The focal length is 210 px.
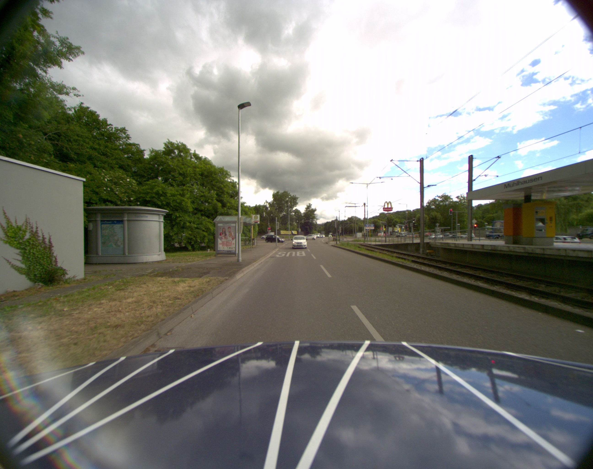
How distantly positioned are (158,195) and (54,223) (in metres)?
12.0

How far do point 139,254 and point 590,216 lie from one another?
40.3 meters

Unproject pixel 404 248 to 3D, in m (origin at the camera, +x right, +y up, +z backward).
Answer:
(10.13, -1.06, -19.70)

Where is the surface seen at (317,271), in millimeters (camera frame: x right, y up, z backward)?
(926, -1578, -9554)

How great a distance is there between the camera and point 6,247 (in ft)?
17.2

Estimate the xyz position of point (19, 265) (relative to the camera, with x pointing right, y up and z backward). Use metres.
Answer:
(-7.35, -0.75, -5.51)

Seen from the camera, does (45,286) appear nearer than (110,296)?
No

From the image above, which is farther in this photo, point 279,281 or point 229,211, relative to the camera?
point 229,211

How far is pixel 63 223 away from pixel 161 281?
3378 millimetres

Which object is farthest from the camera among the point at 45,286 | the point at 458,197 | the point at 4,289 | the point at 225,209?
the point at 458,197

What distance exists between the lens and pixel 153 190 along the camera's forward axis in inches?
643

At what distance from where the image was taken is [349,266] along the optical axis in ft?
35.2

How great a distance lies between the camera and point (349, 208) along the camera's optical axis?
4365 centimetres

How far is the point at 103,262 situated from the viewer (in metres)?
10.4

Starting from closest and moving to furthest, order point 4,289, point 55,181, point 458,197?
point 4,289 → point 55,181 → point 458,197

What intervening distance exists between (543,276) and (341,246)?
16.1 m

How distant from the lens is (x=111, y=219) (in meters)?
10.5

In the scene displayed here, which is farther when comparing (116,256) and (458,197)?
(458,197)

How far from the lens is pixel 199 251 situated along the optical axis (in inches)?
737

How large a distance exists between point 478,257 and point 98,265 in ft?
62.9

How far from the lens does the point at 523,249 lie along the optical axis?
8442 mm

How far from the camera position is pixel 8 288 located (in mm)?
5278

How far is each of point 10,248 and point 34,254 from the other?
0.50 m
